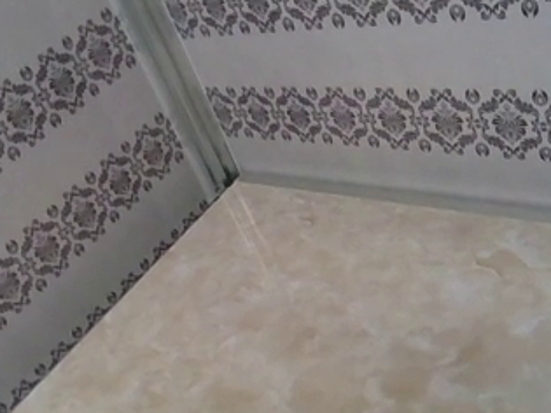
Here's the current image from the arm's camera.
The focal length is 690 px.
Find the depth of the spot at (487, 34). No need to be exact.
58 cm
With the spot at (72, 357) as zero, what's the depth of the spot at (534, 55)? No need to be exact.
-12 cm
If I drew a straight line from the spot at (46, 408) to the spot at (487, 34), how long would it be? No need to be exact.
52 cm
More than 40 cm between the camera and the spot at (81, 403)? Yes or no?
yes
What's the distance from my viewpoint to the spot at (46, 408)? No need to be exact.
64 cm
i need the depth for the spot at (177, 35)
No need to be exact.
81 cm
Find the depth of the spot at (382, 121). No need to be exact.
71 cm
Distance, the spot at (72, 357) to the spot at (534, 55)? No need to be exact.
51 cm
